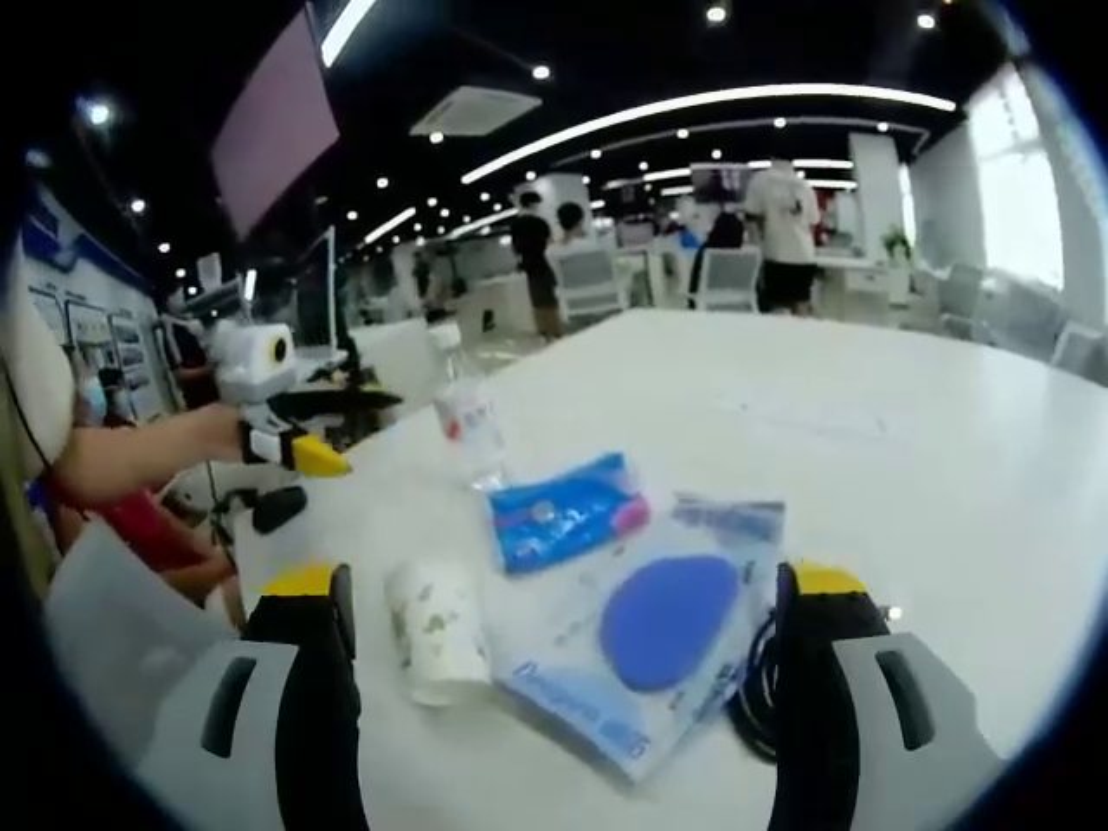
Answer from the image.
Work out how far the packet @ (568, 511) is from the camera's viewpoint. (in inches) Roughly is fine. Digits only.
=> 12
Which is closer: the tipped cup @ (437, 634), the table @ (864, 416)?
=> tipped cup
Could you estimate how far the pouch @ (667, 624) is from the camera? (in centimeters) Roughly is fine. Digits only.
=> 19
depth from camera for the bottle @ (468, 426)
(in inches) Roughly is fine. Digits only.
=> 14
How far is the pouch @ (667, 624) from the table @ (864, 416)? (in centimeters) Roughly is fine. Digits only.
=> 38
